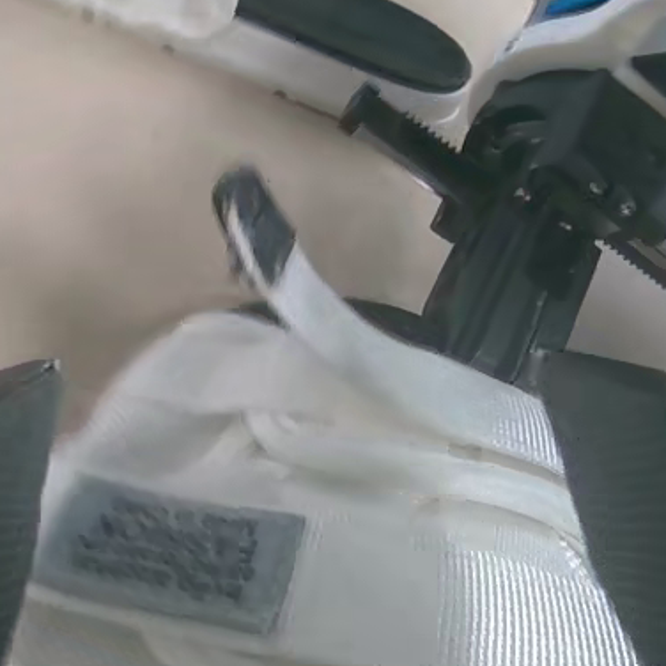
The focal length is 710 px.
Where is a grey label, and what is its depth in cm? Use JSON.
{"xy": [126, 546], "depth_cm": 10.9}
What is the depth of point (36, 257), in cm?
19.5
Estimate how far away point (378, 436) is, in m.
0.128
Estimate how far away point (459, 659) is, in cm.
9.7
